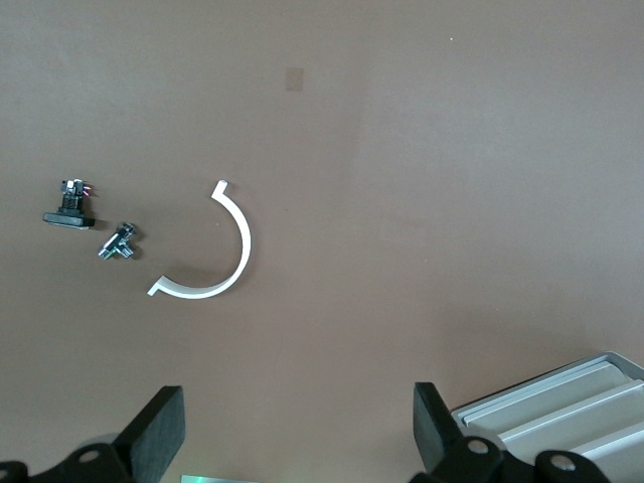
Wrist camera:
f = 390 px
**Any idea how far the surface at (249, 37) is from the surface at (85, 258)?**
The distance is about 384 millimetres.

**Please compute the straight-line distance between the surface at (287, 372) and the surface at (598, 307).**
I get 503 millimetres.

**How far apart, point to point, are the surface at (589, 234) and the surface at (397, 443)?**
Best guess: 450 millimetres.

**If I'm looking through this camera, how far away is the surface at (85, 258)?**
About 559 millimetres.

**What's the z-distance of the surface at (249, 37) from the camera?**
I'd estimate 505 millimetres.

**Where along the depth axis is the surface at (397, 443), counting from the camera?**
Somewhere near 652 millimetres.

